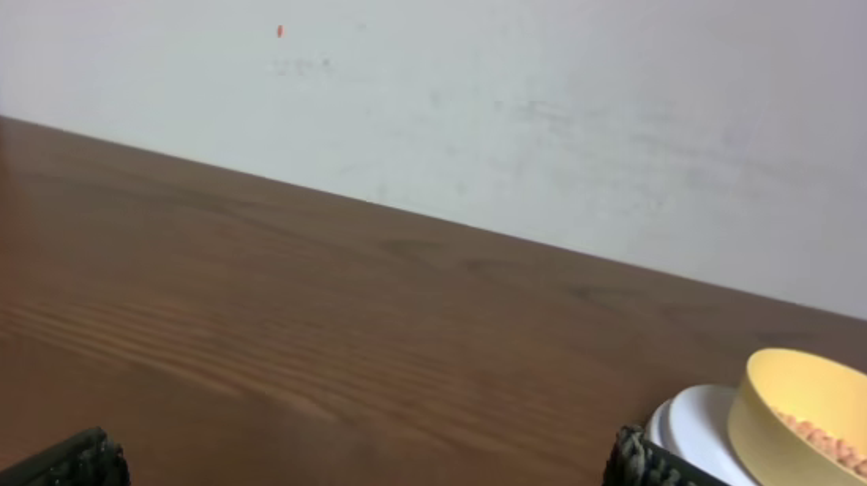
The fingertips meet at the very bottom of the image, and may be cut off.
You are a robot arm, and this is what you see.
To line the gripper up with the bowl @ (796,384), it needs to move 27.5 cm to the right.
The approach-axis offset between the TCP and the bowl is 19.6 cm.
